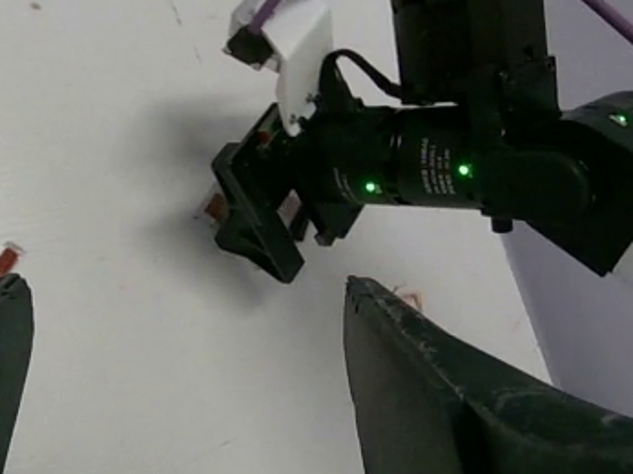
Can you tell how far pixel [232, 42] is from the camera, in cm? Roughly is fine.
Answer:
Approximately 39 cm.
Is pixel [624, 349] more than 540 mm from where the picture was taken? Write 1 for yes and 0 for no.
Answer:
1
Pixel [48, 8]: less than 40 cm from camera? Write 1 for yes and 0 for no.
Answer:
0
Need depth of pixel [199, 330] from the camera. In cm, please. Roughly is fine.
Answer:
Roughly 49 cm from the viewpoint.
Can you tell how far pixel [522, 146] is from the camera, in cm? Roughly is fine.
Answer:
Close to 34 cm.
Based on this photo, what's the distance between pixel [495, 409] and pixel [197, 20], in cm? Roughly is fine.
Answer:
~52 cm
